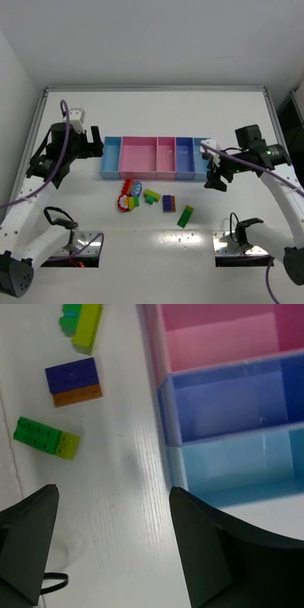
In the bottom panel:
Q1. Planning a pinch grasp on the green-lime brick at pixel (38, 435): how wide is it?
A1. From the image, the width of the green-lime brick at pixel (38, 435) is estimated at 3.0 centimetres.

